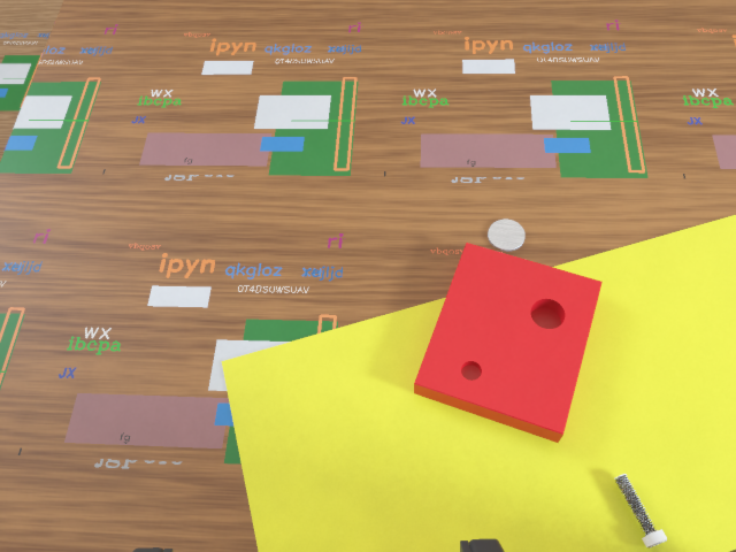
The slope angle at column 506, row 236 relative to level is 0°.
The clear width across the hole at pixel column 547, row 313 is 1.7 cm.
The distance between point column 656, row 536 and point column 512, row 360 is 9.4 cm.
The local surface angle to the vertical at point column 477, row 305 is 90°.
